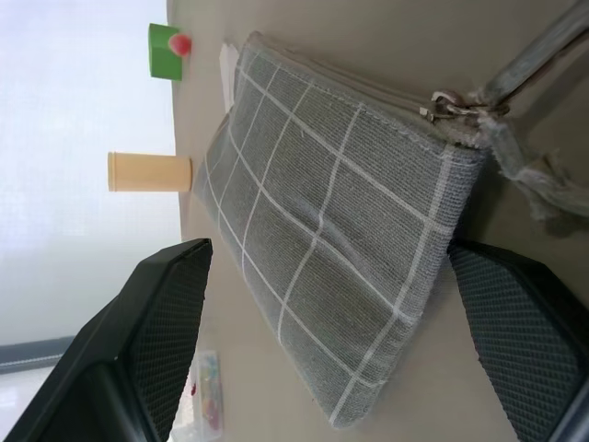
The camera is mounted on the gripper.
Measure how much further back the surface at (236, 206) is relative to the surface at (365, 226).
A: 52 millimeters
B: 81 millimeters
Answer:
B
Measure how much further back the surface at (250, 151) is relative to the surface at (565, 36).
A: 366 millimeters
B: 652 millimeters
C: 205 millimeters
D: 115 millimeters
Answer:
D
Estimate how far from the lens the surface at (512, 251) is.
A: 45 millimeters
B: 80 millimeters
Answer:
B
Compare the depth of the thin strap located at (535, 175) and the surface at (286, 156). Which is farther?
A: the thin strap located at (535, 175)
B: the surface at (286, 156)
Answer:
B
